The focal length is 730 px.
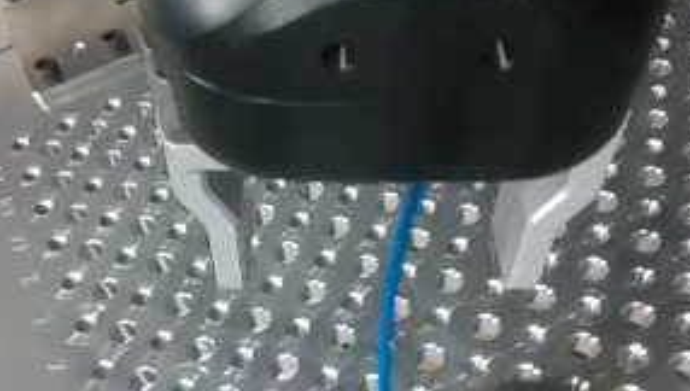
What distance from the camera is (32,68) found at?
0.32 m

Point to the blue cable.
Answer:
(387,341)

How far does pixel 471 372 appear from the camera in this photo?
0.22 meters

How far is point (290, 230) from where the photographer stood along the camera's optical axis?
0.846ft

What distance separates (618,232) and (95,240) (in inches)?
7.17

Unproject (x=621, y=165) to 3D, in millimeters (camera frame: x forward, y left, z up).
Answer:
(262, -96, 10)

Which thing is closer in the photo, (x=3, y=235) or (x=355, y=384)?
(x=355, y=384)

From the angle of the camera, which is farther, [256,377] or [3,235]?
[3,235]

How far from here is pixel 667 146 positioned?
0.871ft

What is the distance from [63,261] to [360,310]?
4.32 inches

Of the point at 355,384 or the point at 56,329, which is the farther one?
the point at 56,329

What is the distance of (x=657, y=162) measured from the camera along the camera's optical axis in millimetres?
261

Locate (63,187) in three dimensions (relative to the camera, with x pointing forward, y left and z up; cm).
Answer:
(29.0, 11.2, 0.3)

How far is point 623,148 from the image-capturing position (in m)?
0.27

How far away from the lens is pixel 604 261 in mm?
237

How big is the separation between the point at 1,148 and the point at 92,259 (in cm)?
7.9

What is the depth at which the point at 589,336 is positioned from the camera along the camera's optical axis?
0.724 ft
